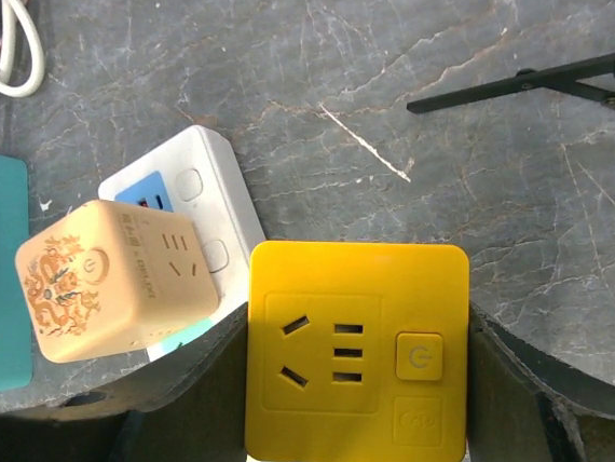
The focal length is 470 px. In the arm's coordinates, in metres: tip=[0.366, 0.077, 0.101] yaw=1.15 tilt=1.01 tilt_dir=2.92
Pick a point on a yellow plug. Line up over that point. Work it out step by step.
Yellow plug: pixel (356, 354)
Spot straight below the gripper: (358, 309)
Gap right in the image ~ 0.008 m
Gap up in the image ~ -0.012 m
Image right, in the arm's axes = (cos(yaw), sin(yaw)) = (cos(1.15), sin(1.15)) = (0.408, 0.913)
Image up, in the arm's axes = (-sin(yaw), cos(yaw)) = (-0.913, 0.408)
Move = gap right * image right + gap up * image up = 0.008 * (0.408, 0.913) + (-0.012) * (-0.913, 0.408) = (0.014, 0.002) m
Goal = tip + move = (0.366, 0.077) + (0.014, 0.002) = (0.380, 0.079) m
Distance to move = sqrt(0.014**2 + 0.002**2) = 0.014 m
Lined up before moving (within 0.02 m)? 0.014 < 0.02, so yes
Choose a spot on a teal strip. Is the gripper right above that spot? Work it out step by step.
Teal strip: pixel (9, 322)
Spot straight below the gripper: (358, 309)
Gap right in the image ~ -0.265 m
Gap up in the image ~ -0.011 m
Image right, in the arm's axes = (cos(yaw), sin(yaw)) = (cos(1.15), sin(1.15)) = (0.408, 0.913)
Image up, in the arm's axes = (-sin(yaw), cos(yaw)) = (-0.913, 0.408)
Move = gap right * image right + gap up * image up = -0.265 * (0.408, 0.913) + (-0.011) * (-0.913, 0.408) = (-0.098, -0.246) m
Goal = tip + move = (0.366, 0.077) + (-0.098, -0.246) = (0.268, -0.169) m
Distance to move = sqrt((-0.098)**2 + (-0.246)**2) = 0.265 m
Lined up (within 0.02 m)? 0.265 >= 0.02, so no
